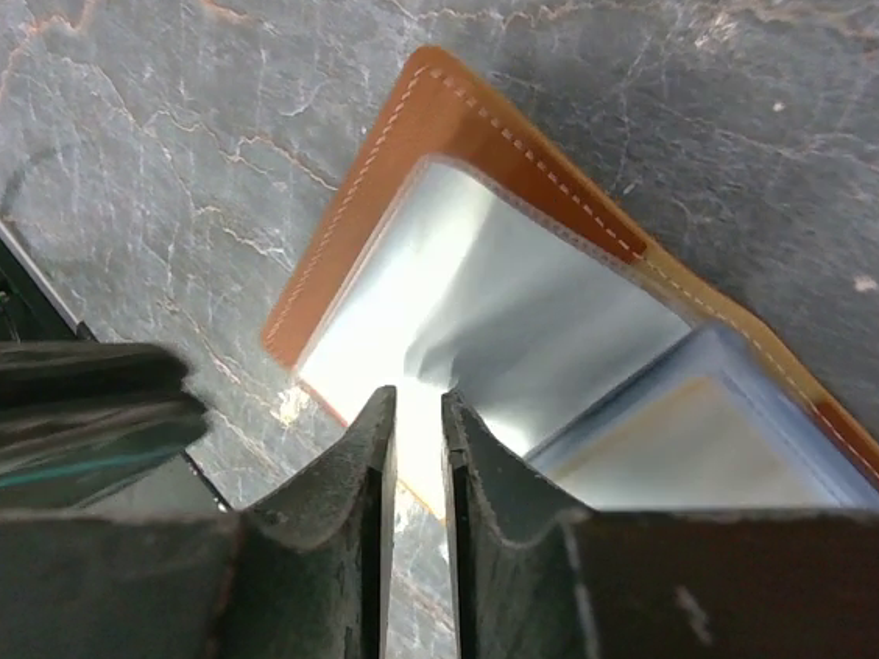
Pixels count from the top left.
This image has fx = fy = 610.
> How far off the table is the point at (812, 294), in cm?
about 0.0 cm
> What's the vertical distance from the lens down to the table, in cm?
about 12.5 cm
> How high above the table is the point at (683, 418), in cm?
about 1.6 cm
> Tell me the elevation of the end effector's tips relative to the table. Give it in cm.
about 2.0 cm
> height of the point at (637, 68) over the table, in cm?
about 0.0 cm
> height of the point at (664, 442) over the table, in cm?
about 1.6 cm
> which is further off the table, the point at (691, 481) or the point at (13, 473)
the point at (13, 473)
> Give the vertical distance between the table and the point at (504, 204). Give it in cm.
about 2.2 cm
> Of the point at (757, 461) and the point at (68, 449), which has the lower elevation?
the point at (757, 461)
